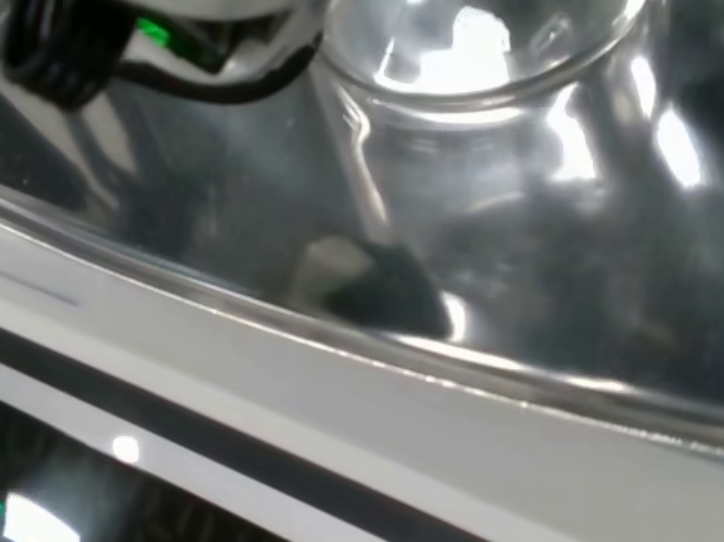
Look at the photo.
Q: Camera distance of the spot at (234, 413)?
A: 0.147 m
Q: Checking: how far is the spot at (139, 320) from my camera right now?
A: 0.160 m
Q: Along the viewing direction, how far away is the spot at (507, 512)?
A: 0.131 m
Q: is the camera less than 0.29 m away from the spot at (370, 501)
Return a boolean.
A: True
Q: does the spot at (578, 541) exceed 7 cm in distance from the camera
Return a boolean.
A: True
